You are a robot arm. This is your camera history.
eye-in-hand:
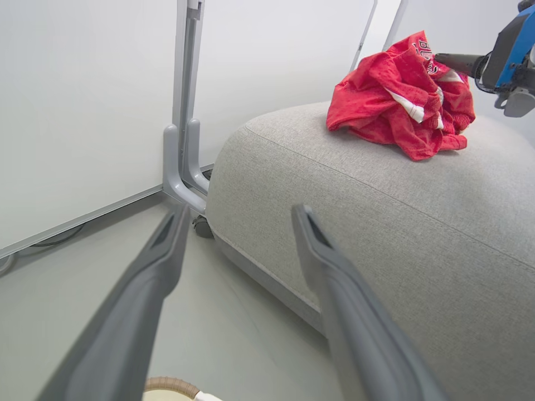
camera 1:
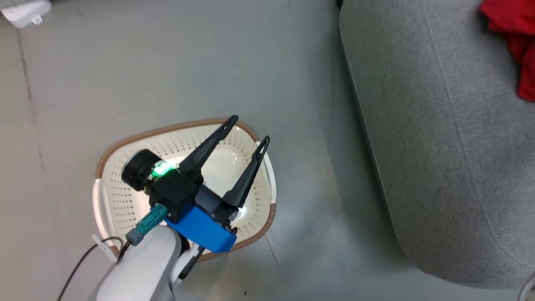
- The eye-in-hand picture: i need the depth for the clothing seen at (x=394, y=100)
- 37.4 cm
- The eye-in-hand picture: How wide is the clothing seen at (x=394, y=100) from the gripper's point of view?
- 20.9 cm
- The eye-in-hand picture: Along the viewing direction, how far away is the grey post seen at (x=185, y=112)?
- 68.6 cm
